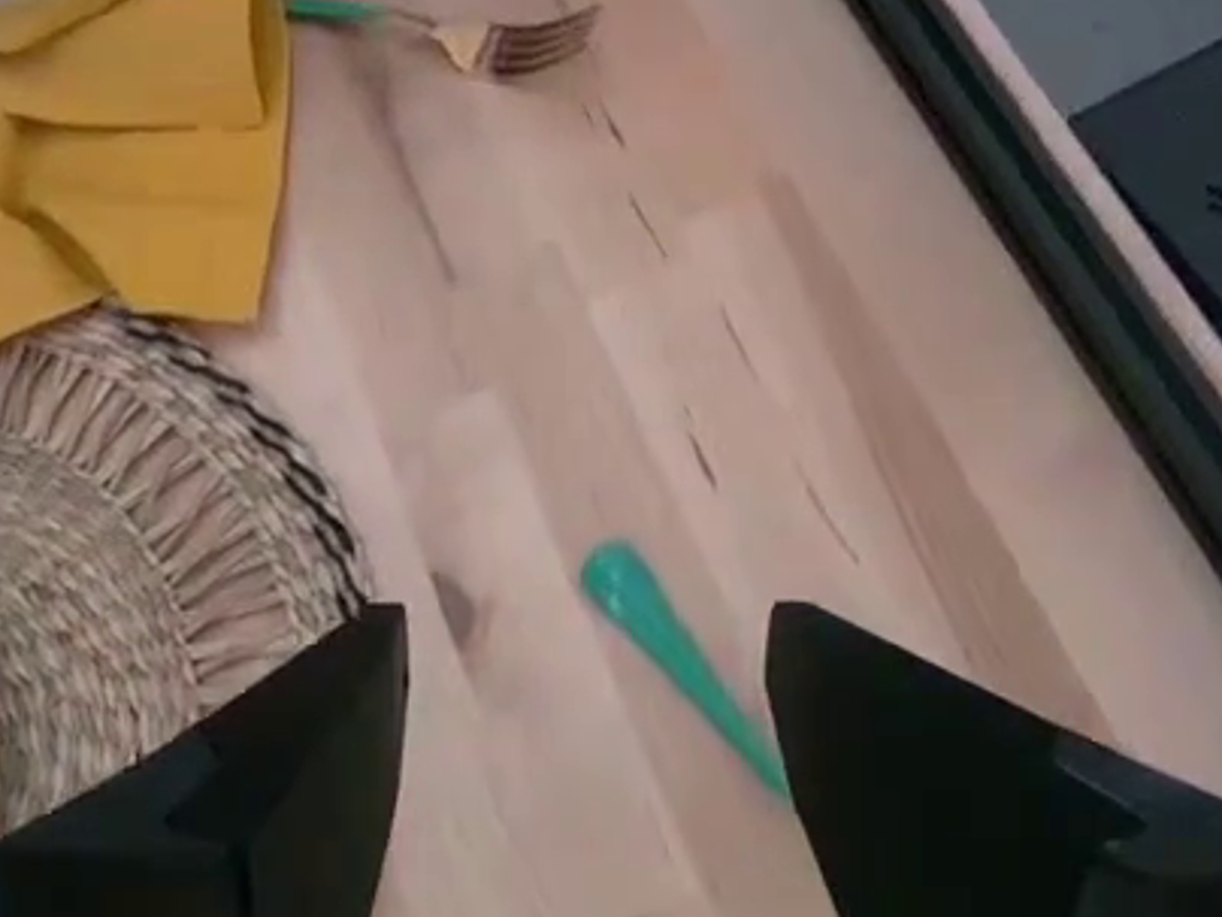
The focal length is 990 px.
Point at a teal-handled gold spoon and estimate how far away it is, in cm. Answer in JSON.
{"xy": [618, 579], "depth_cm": 32.3}
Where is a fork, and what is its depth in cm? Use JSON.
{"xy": [491, 49], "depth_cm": 39.1}
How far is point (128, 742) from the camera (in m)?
0.330
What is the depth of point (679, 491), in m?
0.331
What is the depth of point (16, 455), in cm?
37.0
